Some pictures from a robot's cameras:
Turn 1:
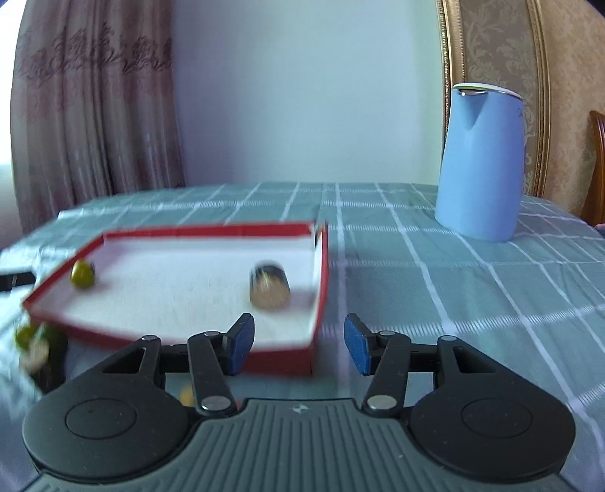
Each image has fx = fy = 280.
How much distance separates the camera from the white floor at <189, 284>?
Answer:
11.3 inches.
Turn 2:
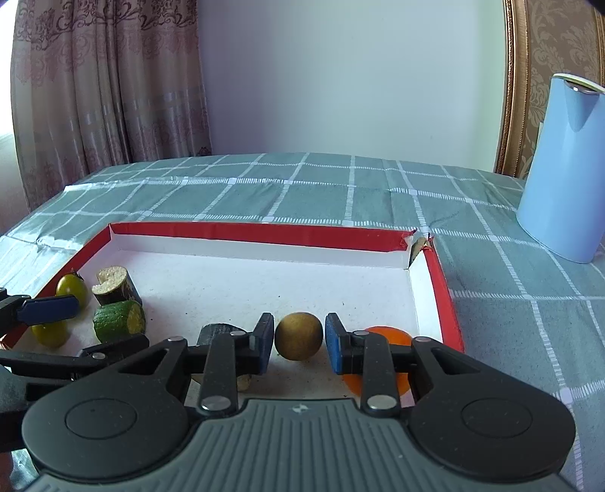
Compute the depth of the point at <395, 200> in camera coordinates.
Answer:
14.2 inches or so.
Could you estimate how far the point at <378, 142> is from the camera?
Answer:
The depth is 37.3 inches.
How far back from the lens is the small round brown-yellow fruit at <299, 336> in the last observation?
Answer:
I'd estimate 5.3 inches.
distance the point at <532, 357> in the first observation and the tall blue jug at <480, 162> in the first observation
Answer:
About 11.0 inches.
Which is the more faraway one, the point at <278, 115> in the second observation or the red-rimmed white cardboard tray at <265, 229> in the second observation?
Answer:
I think the point at <278, 115> in the second observation.
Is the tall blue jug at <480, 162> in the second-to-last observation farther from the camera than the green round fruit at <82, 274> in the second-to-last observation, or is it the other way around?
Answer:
The tall blue jug, it's more distant.
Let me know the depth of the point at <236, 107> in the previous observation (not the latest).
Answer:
About 44.2 inches.
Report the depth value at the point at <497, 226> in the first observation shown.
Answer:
Around 13.6 inches.
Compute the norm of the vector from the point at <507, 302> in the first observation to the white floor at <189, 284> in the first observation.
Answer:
About 13.2 inches apart.
